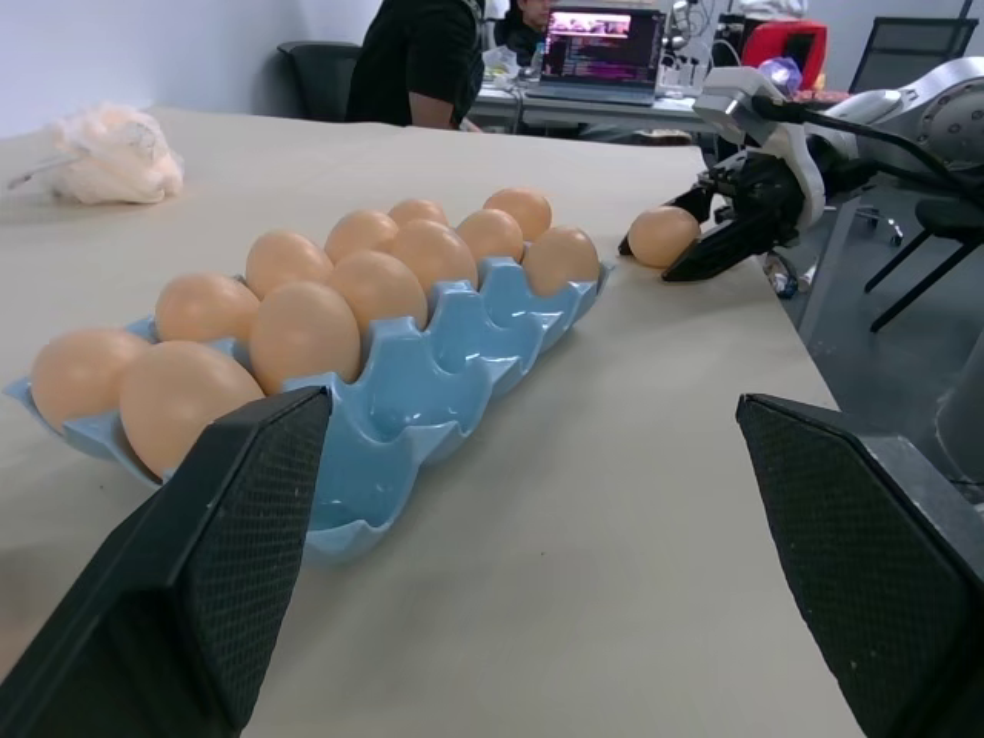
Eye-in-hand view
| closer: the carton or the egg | carton |
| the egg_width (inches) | 1.6 |
